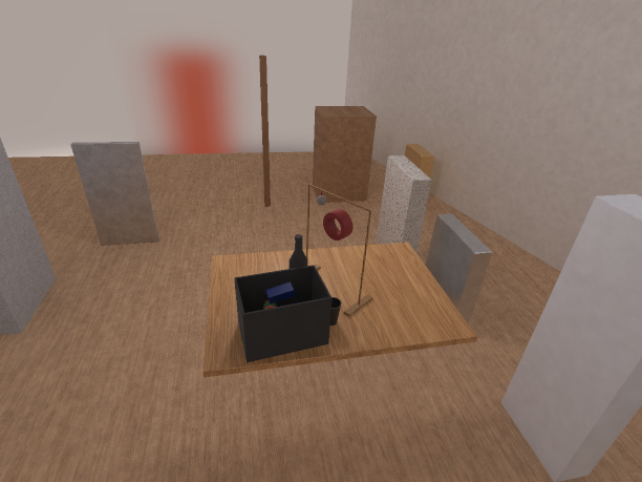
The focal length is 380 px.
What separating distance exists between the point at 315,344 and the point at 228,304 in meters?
0.422

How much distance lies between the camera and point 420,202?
8.137 feet

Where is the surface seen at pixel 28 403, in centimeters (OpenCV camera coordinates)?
(-160.6, 89.7, 210.8)

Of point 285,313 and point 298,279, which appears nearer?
point 285,313

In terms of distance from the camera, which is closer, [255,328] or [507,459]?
[255,328]

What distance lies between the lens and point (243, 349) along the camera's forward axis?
1365mm

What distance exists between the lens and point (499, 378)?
238.5 cm

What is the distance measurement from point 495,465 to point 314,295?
4.500ft

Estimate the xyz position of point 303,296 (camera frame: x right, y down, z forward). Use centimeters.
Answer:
(-7.0, 22.2, 150.4)

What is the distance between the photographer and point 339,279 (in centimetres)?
173.7

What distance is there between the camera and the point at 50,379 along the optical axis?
224.5cm

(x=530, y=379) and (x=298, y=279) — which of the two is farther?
(x=530, y=379)

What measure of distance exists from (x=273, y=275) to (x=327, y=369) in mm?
1219

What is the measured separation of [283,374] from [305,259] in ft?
3.717

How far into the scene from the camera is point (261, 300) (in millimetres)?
1446

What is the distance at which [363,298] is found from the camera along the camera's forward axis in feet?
5.291

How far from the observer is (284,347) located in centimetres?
133.6

